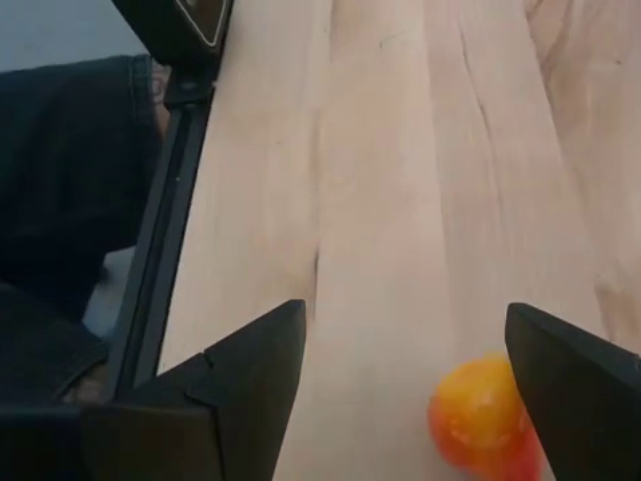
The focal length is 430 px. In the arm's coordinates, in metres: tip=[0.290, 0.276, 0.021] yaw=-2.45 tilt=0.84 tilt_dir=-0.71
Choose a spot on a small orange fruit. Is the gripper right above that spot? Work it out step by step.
Small orange fruit: at (480, 409)
Spot straight below the gripper: (426, 348)
Error right in the picture: about 0.015 m
Error up in the picture: about -0.021 m
Picture right, in the arm's axes = (cos(yaw), sin(yaw)) = (cos(-2.45), sin(-2.45)) = (-0.770, -0.638)
Picture up, in the arm's axes = (-sin(yaw), cos(yaw)) = (0.638, -0.770)
Move = error right * picture right + error up * picture up = 0.015 * (-0.770, -0.638) + (-0.021) * (0.638, -0.770) = (-0.025, 0.007) m
Goal = tip + move = (0.290, 0.276) + (-0.025, 0.007) = (0.265, 0.283) m
Length of the move = sqrt((-0.025)^2 + 0.007^2) = 0.026 m
Lined up (within 0.02 m)? 0.026 >= 0.02, so no
